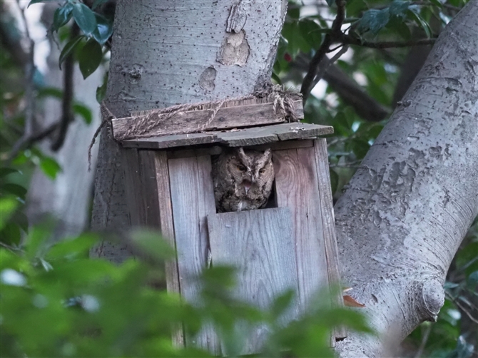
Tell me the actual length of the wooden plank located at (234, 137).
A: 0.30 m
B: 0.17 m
A
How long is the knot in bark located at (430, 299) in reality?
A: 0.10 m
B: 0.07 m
B
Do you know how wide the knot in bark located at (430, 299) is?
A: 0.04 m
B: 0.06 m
A
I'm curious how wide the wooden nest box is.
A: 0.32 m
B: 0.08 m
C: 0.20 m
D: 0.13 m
A
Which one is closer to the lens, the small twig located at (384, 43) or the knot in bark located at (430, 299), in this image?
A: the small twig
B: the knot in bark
B
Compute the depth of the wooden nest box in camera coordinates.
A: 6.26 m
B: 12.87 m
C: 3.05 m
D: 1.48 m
D
